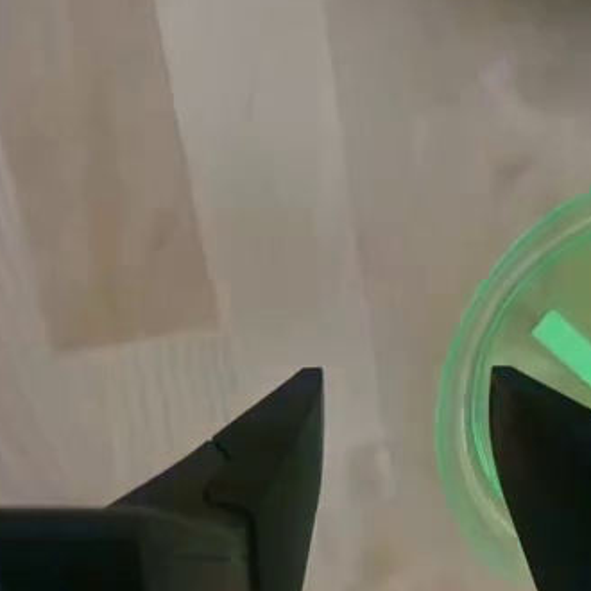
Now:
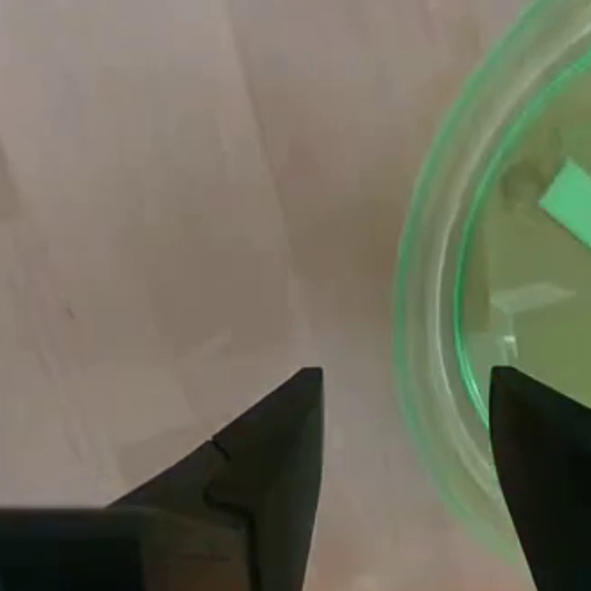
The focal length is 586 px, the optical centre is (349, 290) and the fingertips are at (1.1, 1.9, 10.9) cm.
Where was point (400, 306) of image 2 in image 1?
[444, 391]
